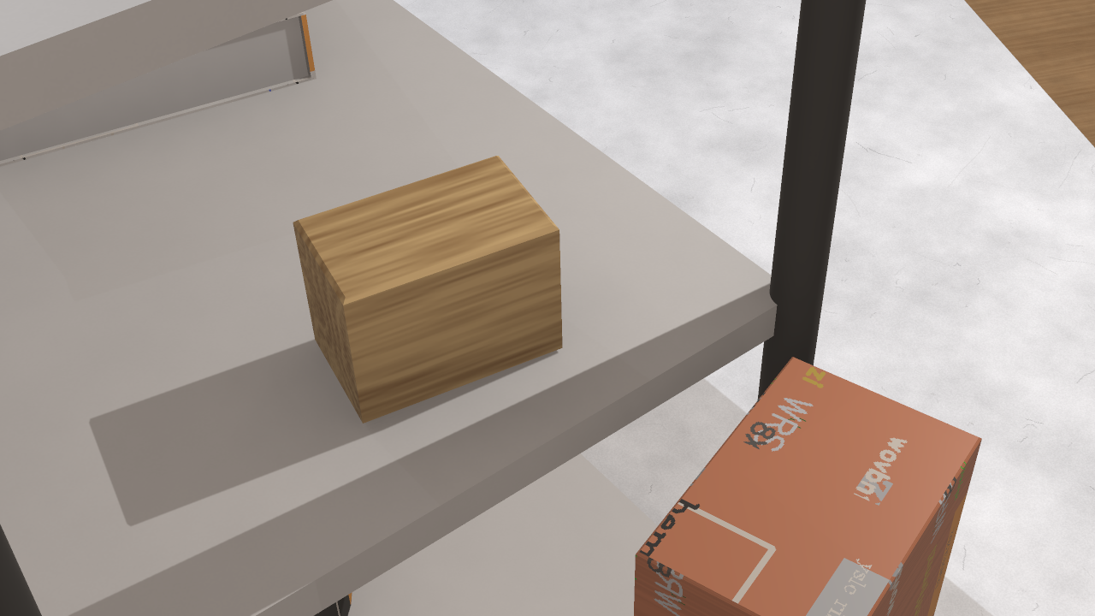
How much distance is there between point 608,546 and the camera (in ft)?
1.998

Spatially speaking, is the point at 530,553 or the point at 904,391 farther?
the point at 904,391

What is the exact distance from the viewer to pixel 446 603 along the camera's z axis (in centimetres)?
58.9

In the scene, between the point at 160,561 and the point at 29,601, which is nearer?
the point at 29,601

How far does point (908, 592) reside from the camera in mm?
422

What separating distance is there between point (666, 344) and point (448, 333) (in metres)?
0.072

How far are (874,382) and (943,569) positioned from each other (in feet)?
0.778

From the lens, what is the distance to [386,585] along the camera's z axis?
0.597 metres

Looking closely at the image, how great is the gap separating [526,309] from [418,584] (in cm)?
21.4

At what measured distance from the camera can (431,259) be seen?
1.308 feet

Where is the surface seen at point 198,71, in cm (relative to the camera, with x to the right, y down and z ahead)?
(-13.1, -8.9, 53.5)

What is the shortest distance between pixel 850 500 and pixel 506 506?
243mm

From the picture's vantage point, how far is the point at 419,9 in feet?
3.152

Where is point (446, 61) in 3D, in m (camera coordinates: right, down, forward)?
(-0.040, -0.098, 0.564)

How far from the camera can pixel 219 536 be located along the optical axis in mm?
392

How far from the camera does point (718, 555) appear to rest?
0.397 m

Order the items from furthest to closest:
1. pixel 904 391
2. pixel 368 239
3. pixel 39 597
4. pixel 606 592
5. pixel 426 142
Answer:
pixel 904 391 → pixel 606 592 → pixel 426 142 → pixel 368 239 → pixel 39 597
